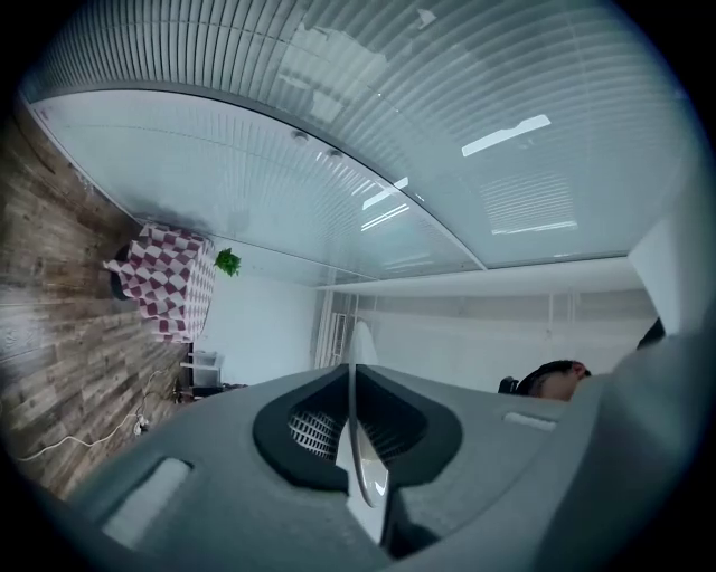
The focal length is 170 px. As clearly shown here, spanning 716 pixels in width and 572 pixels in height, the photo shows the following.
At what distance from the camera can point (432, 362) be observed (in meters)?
2.11

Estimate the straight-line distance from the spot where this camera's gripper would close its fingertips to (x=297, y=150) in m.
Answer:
0.51

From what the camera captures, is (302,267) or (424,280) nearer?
(424,280)

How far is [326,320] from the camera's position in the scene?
353.3 centimetres

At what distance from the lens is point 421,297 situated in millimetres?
2452

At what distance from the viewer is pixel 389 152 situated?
35.4cm

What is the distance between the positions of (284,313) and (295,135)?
344.9cm

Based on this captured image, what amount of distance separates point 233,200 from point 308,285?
2970 millimetres

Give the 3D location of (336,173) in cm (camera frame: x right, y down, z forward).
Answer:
(-5.7, -33.5, 45.3)

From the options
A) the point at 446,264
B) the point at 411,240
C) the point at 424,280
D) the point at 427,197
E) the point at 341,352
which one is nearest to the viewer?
the point at 427,197

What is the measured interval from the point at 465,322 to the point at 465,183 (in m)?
1.95

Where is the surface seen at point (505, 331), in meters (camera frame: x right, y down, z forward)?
(1.621, 0.506, 1.437)

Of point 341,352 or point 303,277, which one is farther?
point 341,352

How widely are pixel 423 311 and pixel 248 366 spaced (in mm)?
3467

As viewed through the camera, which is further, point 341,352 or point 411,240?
point 341,352

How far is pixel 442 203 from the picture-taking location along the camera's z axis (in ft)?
1.67

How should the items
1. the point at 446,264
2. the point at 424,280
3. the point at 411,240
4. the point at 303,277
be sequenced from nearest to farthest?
1. the point at 411,240
2. the point at 446,264
3. the point at 424,280
4. the point at 303,277

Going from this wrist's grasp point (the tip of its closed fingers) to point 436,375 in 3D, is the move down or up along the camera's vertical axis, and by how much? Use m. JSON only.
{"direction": "down", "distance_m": 1.195}

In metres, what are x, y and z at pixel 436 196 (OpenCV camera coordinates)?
(0.265, -0.288, 0.479)

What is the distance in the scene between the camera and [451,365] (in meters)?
1.88

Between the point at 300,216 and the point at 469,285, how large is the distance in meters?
1.47

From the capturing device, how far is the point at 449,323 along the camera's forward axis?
6.652 ft

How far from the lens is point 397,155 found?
36.0 cm

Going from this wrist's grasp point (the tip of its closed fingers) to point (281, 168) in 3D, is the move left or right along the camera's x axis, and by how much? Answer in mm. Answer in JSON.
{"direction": "left", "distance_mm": 235}

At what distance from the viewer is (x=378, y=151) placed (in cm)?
35.5

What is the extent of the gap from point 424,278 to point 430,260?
1.266 feet

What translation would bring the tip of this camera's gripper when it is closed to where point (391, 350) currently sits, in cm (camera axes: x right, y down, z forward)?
(60.3, 106.9, 262.3)
